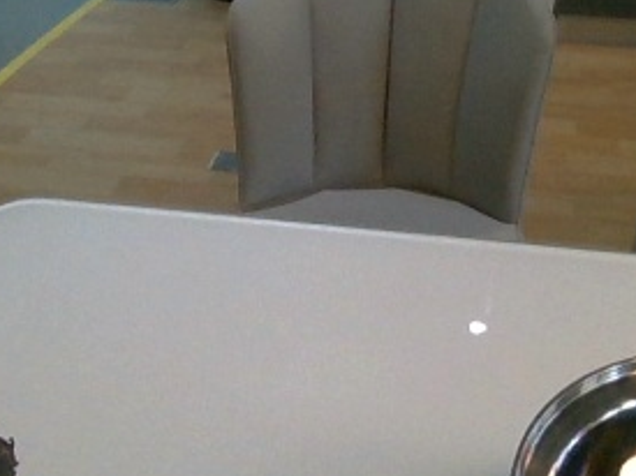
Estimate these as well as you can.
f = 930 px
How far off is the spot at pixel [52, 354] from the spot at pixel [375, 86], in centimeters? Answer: 90.8 centimeters.
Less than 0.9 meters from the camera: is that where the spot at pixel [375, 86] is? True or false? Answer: False.
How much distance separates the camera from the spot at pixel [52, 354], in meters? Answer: 0.682 meters.
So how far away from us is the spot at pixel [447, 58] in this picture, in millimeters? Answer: 1424 millimeters.
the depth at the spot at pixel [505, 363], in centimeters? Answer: 68.2 centimeters.
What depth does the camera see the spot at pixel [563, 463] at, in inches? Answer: 15.7 inches.
